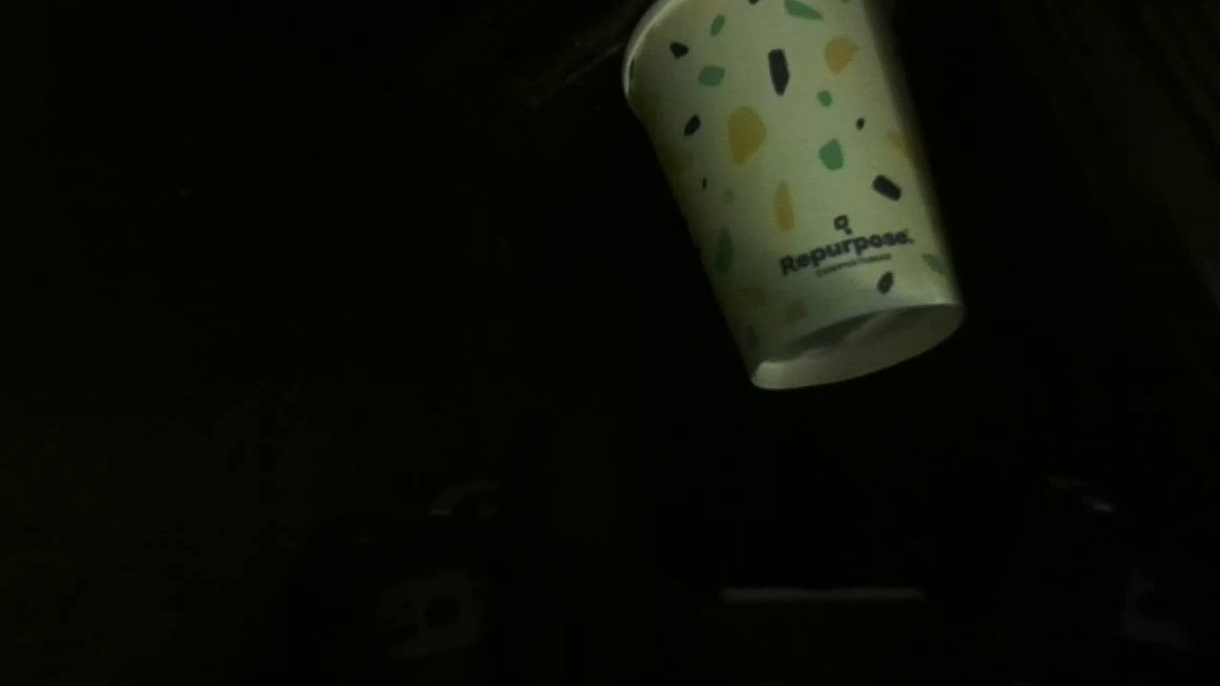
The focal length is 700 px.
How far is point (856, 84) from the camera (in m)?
0.193
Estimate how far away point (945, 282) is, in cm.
18.1
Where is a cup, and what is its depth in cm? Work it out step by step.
Location: (800, 191)
Edges: (682, 215), (910, 136)
Size in pixels = √((910 − 682)² + (215 − 136)²) = 241 px
Actual size ≈ 6.7 cm
Depth = focal length × actual size / size in pixels = 700 × 6.7 / 241 = 19.5 cm
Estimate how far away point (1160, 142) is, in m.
0.140
